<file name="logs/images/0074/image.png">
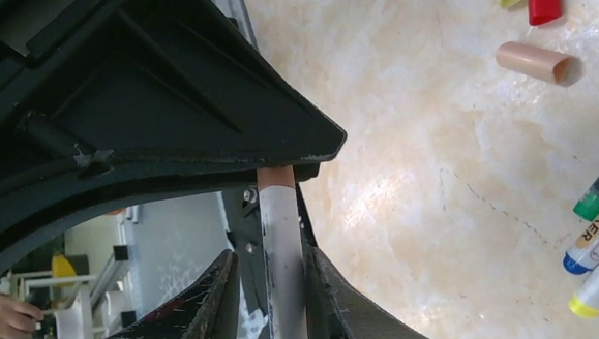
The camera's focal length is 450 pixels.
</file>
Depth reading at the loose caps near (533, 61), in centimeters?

20.3

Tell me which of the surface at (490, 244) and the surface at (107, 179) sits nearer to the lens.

surface at (107, 179)

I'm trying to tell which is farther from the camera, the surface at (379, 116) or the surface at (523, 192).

surface at (379, 116)

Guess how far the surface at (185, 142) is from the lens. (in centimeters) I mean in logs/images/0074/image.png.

13.0

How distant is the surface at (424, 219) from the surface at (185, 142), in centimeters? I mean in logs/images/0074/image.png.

17.2

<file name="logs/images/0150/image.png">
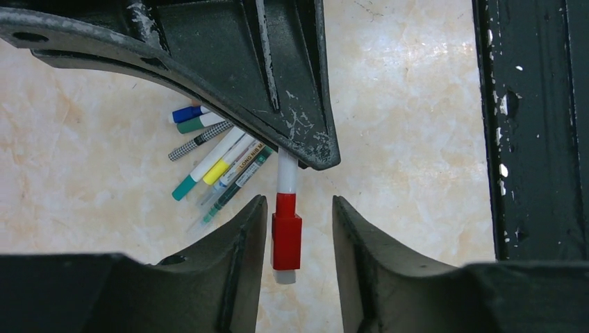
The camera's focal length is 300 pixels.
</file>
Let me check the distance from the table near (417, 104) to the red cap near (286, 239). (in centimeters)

21.7

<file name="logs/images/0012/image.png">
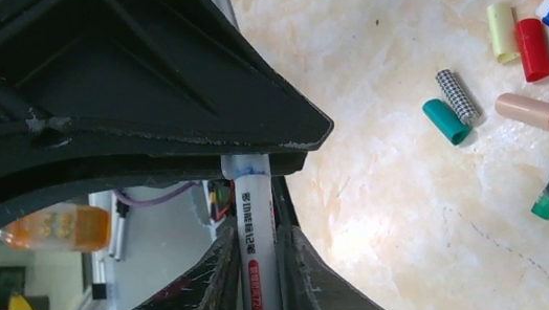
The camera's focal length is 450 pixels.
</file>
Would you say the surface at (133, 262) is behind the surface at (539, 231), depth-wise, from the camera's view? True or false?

True

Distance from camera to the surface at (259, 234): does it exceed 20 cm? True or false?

False

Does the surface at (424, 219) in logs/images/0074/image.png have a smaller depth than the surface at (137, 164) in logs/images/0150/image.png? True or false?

True

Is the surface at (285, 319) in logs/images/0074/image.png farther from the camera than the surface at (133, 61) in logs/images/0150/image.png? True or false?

True

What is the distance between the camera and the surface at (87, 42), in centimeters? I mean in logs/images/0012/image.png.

13.1

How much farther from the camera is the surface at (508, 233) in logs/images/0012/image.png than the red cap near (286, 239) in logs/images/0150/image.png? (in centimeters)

10.0

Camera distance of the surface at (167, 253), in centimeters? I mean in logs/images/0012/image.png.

57.6

